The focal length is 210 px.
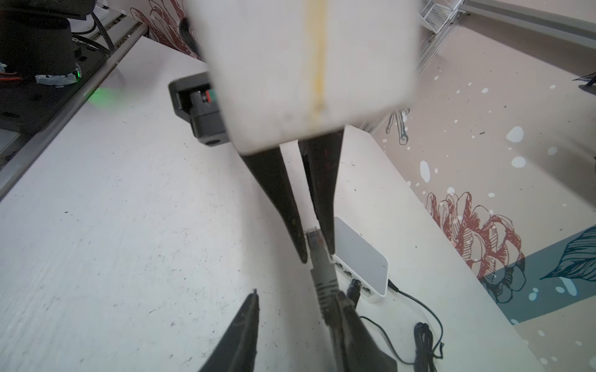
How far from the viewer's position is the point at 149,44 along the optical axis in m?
0.433

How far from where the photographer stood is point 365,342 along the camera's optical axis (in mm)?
65

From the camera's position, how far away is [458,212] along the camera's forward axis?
54.3cm

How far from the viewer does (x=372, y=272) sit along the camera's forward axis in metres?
0.279

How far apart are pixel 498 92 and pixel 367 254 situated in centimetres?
54.5

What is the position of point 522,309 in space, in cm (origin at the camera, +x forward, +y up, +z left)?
(41.9, -23.9, -45.4)

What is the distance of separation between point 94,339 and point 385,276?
0.297 metres

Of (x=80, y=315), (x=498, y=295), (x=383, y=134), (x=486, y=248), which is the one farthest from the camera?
(x=383, y=134)

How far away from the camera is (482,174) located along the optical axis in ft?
1.697

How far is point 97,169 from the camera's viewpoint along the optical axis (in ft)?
0.712

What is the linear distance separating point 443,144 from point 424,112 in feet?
0.400

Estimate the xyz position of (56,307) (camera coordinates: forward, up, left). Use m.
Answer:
(0.142, -0.080, 0.164)

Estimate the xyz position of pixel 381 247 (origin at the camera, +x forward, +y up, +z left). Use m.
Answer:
(0.362, -0.105, -0.146)

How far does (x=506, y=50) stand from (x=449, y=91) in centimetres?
13.4

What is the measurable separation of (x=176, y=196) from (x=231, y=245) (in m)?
0.083

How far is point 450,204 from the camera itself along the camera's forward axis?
22.12 inches

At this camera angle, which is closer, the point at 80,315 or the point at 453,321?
the point at 80,315

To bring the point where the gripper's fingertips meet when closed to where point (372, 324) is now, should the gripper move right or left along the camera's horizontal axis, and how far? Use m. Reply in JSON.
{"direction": "right", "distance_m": 0.093}

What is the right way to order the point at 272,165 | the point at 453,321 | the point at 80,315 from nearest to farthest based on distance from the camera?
the point at 272,165 → the point at 80,315 → the point at 453,321

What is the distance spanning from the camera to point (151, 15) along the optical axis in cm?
47.8

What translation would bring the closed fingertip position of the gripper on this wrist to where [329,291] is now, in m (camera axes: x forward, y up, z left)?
(0.009, 0.000, -0.017)

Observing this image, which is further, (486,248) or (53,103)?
(486,248)

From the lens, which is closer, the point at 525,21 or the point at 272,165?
the point at 272,165

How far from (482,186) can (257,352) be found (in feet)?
1.986

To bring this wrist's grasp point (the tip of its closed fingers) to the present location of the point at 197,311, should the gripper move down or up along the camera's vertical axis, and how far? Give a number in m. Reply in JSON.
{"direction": "down", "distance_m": 0.053}

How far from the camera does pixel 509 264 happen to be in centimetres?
44.8

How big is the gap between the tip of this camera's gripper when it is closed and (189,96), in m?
0.099
